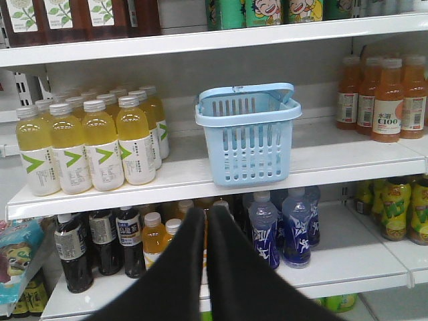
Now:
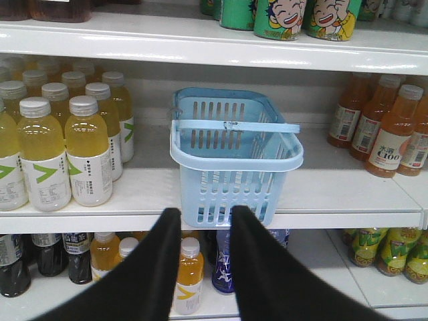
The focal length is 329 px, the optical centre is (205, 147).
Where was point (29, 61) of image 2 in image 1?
[83, 91]
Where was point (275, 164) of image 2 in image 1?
[278, 115]
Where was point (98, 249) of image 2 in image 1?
[148, 235]
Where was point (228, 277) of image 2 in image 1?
[265, 253]
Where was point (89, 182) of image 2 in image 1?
[138, 161]
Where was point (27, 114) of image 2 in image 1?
[89, 109]
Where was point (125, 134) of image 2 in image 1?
[161, 132]
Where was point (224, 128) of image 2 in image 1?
[233, 92]
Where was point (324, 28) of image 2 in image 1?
[299, 14]
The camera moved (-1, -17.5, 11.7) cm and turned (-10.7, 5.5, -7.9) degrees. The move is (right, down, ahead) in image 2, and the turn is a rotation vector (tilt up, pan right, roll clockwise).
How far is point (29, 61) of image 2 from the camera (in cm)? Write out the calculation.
Same point in image 1: (83, 91)
Lens distortion: small
Corrected for the turn = (83, 91) rotated by (10.7, -5.5, 7.9) degrees = (52, 0)
Disparity in y = 0 - 61 = -61 px
Pixels from centre = 0 - 147 = -147 px
Depth = (focal length * move down - pixels from centre * move ahead) / disparity = (329 * (-17.5) - (-147) * 11.7) / (-61) = (-5757.5 - (-1719.9)) / (-61) = -4037.6 / (-61) = 66.2 cm
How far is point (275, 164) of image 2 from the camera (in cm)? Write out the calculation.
Same point in image 1: (278, 115)
Lens distortion: small
Corrected for the turn = (278, 115) rotated by (10.7, -5.5, 7.9) degrees = (255, 61)
Disparity in y = 61 - 164 = -103 px
Pixels from centre = 61 - 147 = -86 px
Depth = (focal length * move down - pixels from centre * move ahead) / disparity = (329 * (-17.5) - (-86) * 11.7) / (-103) = (-5757.5 - (-1006.2)) / (-103) = -4751.3 / (-103) = 46.1 cm
